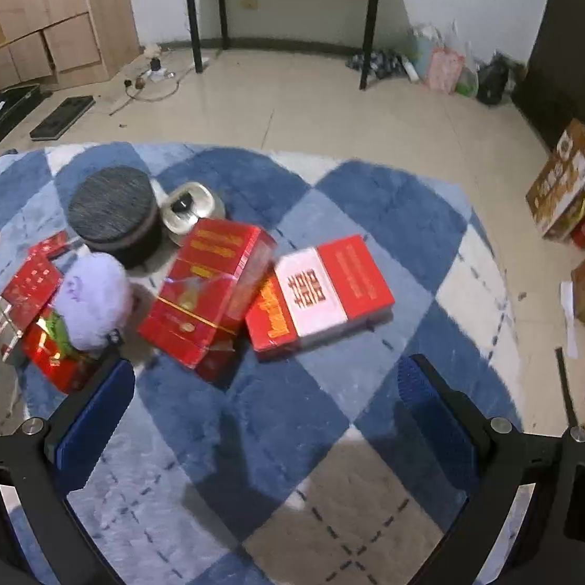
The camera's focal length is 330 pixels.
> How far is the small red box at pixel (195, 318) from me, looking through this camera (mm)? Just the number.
185
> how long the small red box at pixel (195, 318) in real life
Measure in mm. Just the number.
90
